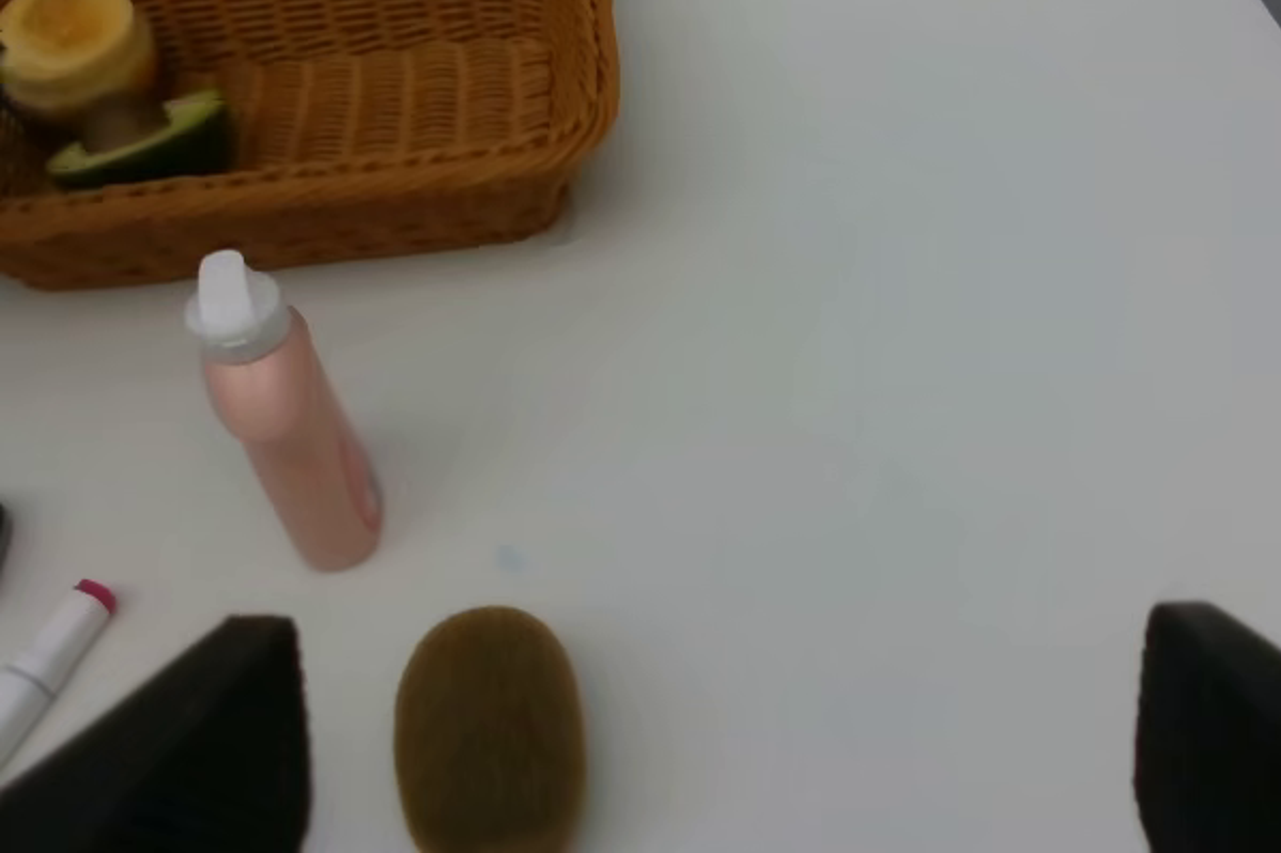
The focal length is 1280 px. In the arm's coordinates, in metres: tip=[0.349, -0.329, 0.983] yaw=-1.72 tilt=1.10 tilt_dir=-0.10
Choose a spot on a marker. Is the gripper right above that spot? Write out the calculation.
Marker: at (97, 606)
Spot straight below the gripper: below the picture
Error right in the picture ≈ -0.224 m
Error up in the picture ≈ 0.164 m
Picture right, in the arm's axes = (cos(yaw), sin(yaw)) = (cos(-1.72), sin(-1.72)) = (-0.149, -0.989)
Picture up, in the arm's axes = (-sin(yaw), cos(yaw)) = (0.989, -0.149)
Move = error right * picture right + error up * picture up = -0.224 * (-0.149, -0.989) + 0.164 * (0.989, -0.149) = (0.196, 0.197) m
New position = tip + move = (0.349, -0.329) + (0.196, 0.197) = (0.545, -0.132) m
Length of the move = sqrt(0.196^2 + 0.197^2) = 0.278 m
Lined up (within 0.02 m)? 0.278 >= 0.02, so no
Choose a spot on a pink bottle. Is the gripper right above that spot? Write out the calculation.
Pink bottle: at (272, 398)
Spot straight below the gripper: below the picture
Error right in the picture ≈ -0.139 m
Error up in the picture ≈ 0.180 m
Picture right, in the arm's axes = (cos(yaw), sin(yaw)) = (cos(-1.72), sin(-1.72)) = (-0.149, -0.989)
Picture up, in the arm's axes = (-sin(yaw), cos(yaw)) = (0.989, -0.149)
Move = error right * picture right + error up * picture up = -0.139 * (-0.149, -0.989) + 0.180 * (0.989, -0.149) = (0.199, 0.111) m
New position = tip + move = (0.349, -0.329) + (0.199, 0.111) = (0.548, -0.218) m
Length of the move = sqrt(0.199^2 + 0.111^2) = 0.228 m
Lined up (within 0.02 m)? 0.228 >= 0.02, so no
